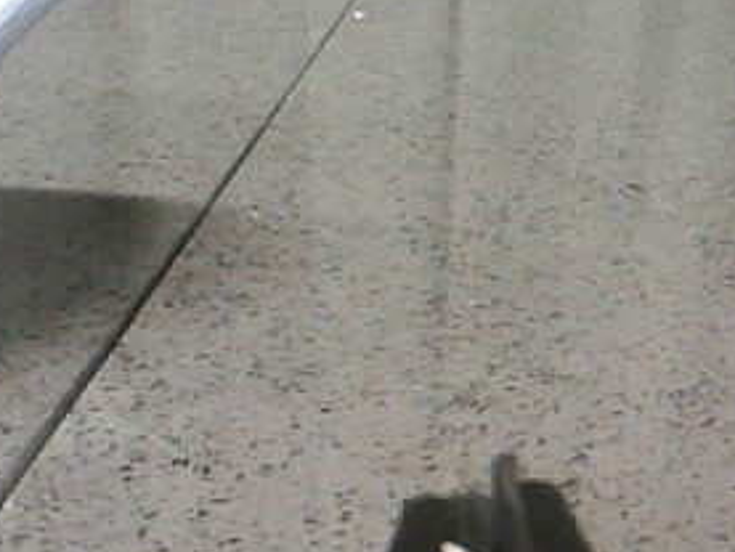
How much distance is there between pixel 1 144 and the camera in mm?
418

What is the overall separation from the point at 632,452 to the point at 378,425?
0.055 metres

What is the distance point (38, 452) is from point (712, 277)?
7.02 inches

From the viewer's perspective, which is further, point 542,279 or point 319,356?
point 542,279

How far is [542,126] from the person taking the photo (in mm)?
443

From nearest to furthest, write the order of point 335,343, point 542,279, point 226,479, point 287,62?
point 226,479
point 335,343
point 542,279
point 287,62

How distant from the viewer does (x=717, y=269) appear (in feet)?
1.151

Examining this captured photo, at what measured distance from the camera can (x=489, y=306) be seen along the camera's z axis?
0.331 metres

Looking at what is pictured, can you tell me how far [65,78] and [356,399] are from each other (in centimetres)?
23.3

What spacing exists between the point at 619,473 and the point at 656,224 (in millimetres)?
125

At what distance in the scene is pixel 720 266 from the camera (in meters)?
0.353

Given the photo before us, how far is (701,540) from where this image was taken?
251 mm

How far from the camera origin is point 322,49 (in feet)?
1.687

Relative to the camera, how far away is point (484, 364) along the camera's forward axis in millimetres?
305

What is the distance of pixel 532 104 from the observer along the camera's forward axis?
0.462 meters

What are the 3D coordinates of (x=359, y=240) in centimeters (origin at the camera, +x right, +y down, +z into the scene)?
(-0.2, -1.0, 36.4)

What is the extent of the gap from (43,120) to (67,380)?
0.163 m

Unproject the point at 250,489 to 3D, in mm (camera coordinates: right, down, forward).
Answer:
(-23, 42, 263)

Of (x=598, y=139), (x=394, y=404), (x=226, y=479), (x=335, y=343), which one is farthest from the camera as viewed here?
(x=598, y=139)

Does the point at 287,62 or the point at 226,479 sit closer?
the point at 226,479

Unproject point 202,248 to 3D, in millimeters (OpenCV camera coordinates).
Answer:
(-44, -8, 357)

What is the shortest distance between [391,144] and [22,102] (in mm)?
128

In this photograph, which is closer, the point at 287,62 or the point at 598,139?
the point at 598,139
